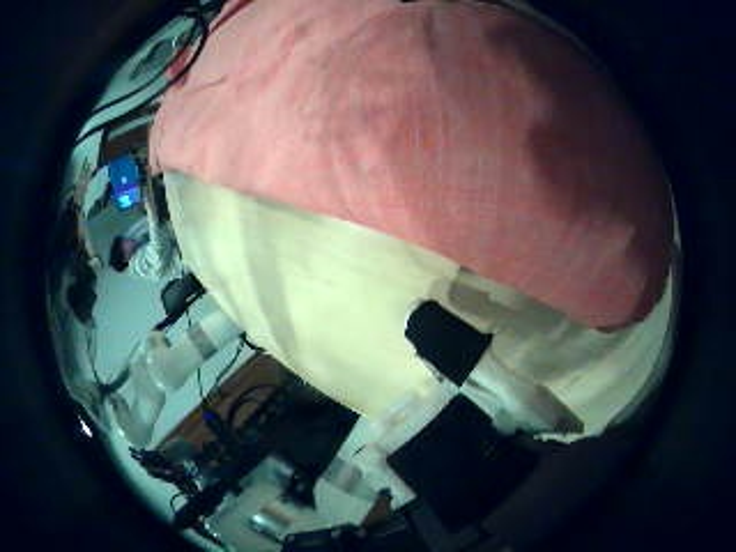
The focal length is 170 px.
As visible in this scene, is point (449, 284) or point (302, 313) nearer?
point (449, 284)

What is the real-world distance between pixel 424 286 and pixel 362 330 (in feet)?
0.19

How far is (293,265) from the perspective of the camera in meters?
0.12

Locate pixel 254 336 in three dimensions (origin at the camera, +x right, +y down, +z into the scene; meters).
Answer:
(-0.215, 0.129, 0.297)

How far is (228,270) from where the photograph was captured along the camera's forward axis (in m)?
0.20

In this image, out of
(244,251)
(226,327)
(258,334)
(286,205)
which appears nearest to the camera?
(286,205)

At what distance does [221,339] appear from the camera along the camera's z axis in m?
0.35

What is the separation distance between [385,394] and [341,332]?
0.09m

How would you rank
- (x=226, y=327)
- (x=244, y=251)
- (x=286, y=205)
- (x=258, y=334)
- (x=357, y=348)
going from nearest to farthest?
1. (x=286, y=205)
2. (x=357, y=348)
3. (x=244, y=251)
4. (x=258, y=334)
5. (x=226, y=327)

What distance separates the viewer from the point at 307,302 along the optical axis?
13.3 cm

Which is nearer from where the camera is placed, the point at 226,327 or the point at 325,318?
the point at 325,318

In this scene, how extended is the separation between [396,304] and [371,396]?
142 millimetres

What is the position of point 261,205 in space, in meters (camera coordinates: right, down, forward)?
(-0.072, -0.047, 0.108)

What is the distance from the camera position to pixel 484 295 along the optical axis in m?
0.07

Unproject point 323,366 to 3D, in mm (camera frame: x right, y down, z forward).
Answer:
(-46, 111, 185)

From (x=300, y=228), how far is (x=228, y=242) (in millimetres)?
131

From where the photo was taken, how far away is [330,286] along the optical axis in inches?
4.33

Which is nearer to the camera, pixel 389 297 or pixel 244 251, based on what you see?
pixel 389 297

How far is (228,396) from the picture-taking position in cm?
114.5

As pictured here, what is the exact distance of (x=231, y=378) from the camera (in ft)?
4.15

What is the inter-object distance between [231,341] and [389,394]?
46.1 centimetres

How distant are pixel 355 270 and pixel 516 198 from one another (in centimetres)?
7.7

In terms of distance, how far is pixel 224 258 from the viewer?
7.67 inches
